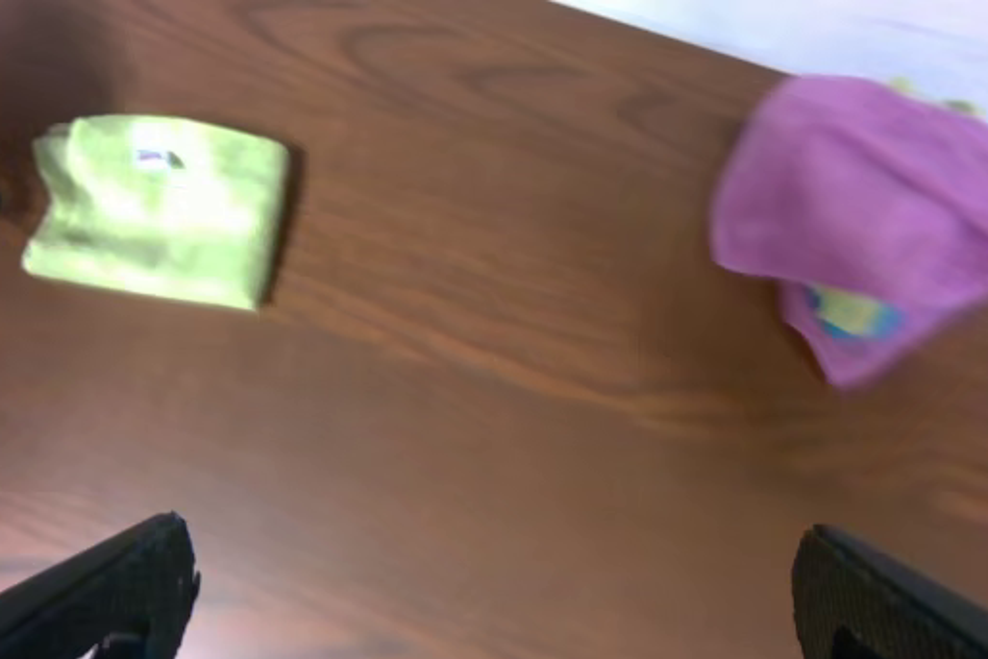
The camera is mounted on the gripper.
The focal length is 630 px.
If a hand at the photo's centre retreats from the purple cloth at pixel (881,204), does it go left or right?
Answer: Left
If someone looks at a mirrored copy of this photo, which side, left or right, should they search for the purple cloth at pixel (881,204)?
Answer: Left
